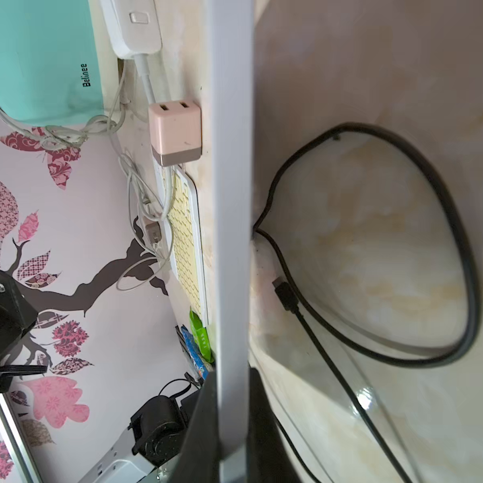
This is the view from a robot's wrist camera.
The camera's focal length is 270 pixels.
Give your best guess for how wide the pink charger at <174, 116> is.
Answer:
4.4 cm
